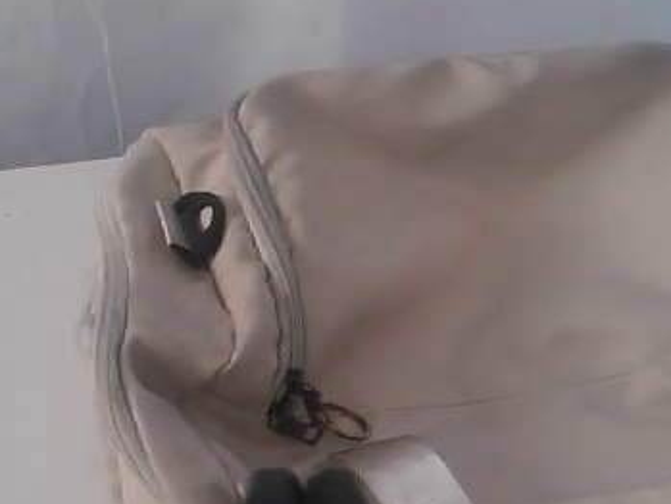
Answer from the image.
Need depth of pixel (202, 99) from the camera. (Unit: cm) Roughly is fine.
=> Approximately 88 cm.
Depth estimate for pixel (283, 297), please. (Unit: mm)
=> It's 422 mm away.
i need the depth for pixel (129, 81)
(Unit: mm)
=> About 859 mm from the camera.
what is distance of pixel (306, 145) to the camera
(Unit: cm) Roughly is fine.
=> 48 cm from the camera.
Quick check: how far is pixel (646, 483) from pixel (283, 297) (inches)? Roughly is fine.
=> About 8 in apart.
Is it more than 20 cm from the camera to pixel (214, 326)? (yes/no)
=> Yes
